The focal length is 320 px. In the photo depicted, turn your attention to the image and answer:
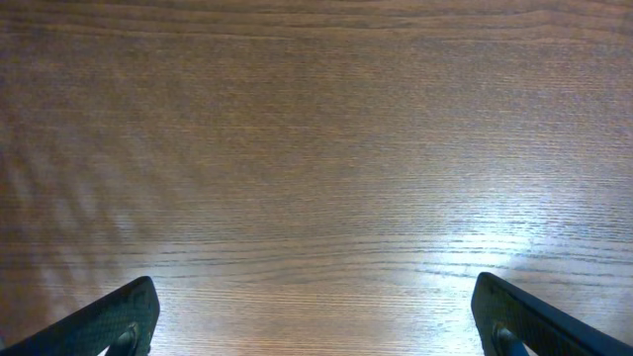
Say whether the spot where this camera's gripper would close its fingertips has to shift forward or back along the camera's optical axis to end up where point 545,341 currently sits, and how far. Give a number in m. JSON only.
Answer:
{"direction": "back", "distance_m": 0.029}

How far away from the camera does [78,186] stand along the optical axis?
219mm

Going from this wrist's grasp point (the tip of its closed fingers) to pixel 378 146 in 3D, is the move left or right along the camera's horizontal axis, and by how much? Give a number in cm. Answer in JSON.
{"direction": "right", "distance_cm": 4.0}

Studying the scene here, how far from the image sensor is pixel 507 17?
0.601ft

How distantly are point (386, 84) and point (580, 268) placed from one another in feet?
0.65

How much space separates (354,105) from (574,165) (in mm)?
151

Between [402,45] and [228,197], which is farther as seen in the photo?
[228,197]

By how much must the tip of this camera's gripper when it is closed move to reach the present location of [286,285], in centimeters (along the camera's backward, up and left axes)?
(-14.6, -4.6, 2.2)

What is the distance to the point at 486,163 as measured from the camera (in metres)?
0.21

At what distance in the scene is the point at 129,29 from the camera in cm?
18.9

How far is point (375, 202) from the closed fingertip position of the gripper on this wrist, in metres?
0.13

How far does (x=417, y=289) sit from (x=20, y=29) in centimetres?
30.9

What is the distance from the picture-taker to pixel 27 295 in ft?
0.81

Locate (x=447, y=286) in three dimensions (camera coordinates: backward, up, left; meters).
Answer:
(-0.239, -0.080, -0.097)

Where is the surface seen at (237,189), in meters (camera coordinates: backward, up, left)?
(-0.218, -0.007, 0.054)

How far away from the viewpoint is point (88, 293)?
24.6cm

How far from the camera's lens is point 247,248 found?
232 mm

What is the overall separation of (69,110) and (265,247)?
156 millimetres

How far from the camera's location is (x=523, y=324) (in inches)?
2.86

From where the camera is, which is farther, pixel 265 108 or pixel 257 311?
pixel 257 311

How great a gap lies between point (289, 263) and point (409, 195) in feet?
0.33

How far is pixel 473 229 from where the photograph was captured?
22.4 centimetres

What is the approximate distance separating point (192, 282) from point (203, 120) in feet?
0.40

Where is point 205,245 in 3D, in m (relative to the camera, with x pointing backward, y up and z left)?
(-0.232, -0.048, 0.081)
